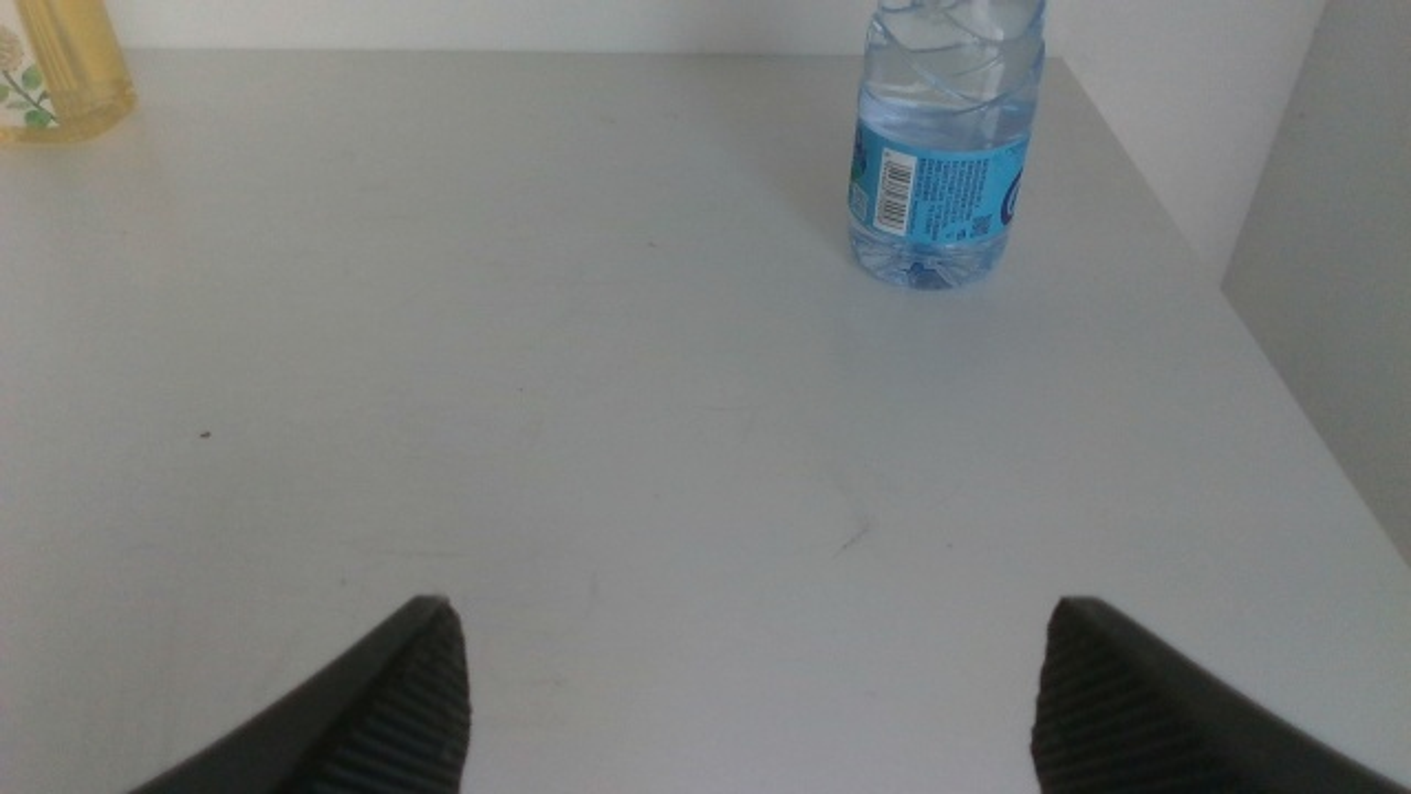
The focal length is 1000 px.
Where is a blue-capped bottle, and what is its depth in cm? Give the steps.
Position in the image: (953, 67)
Opposite edges: (857, 129), (1026, 150)
Size in the image = sqrt((1026 - 857)^2 + (150 - 129)^2) = 170 px
Real size: about 6.1 cm
Depth = focal length * real size / size in the image = 1000 * 6.1 / 170 = 35.9 cm
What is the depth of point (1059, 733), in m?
0.112
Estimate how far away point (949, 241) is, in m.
0.377
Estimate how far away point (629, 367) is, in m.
0.359
